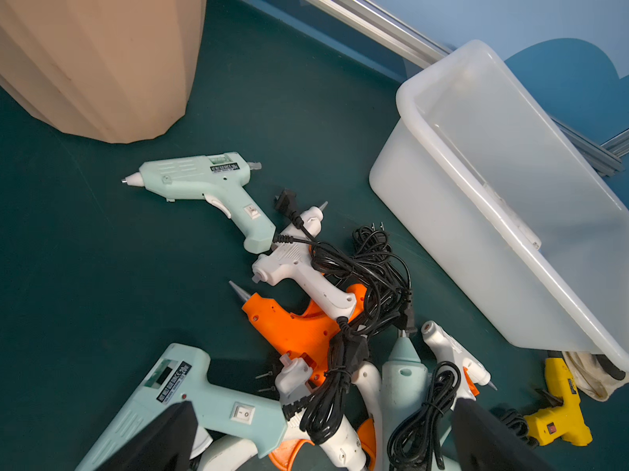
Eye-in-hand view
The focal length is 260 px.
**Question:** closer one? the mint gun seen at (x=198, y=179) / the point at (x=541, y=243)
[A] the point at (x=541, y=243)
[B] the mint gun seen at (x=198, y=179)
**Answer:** B

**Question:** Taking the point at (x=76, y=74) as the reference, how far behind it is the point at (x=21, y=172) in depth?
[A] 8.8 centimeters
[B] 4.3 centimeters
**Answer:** B

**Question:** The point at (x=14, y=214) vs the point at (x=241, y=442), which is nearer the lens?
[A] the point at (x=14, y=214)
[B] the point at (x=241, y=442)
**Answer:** B

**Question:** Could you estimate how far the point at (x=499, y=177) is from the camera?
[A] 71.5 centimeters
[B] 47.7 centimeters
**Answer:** B

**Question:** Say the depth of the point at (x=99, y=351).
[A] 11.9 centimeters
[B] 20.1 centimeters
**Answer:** B

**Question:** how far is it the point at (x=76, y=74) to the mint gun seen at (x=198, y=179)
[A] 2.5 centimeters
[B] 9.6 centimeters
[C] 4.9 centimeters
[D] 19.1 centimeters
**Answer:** B

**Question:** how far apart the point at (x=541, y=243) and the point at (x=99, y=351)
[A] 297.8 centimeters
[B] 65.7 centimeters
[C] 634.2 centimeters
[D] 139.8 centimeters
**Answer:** B

